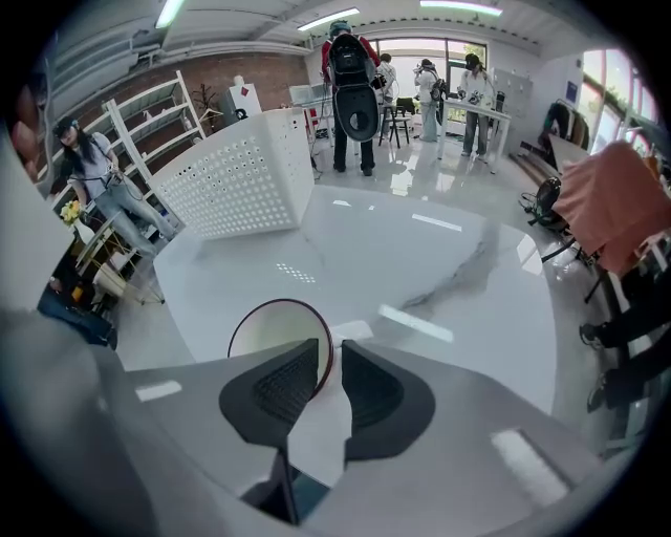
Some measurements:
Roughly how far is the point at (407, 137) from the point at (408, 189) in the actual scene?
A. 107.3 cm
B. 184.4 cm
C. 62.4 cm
B
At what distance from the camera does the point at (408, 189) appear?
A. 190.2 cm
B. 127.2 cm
B
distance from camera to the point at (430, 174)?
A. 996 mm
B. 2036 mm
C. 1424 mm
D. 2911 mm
C
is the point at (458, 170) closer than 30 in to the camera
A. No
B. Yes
A
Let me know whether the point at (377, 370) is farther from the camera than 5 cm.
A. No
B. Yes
B
